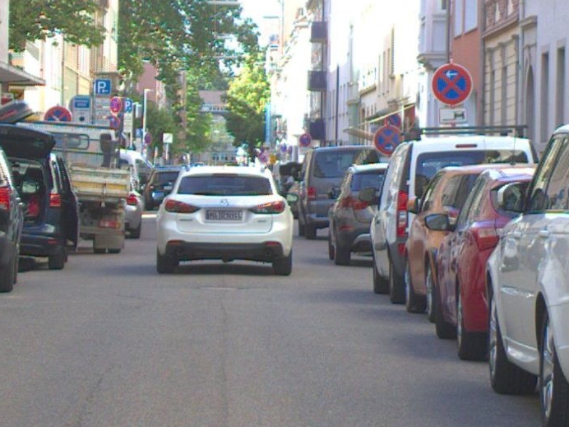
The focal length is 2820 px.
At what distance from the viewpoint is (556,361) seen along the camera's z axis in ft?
53.3

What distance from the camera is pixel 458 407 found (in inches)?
663

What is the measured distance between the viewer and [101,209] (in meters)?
47.1

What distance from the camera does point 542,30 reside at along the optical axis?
5528 cm

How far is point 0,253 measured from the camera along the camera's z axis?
31157mm
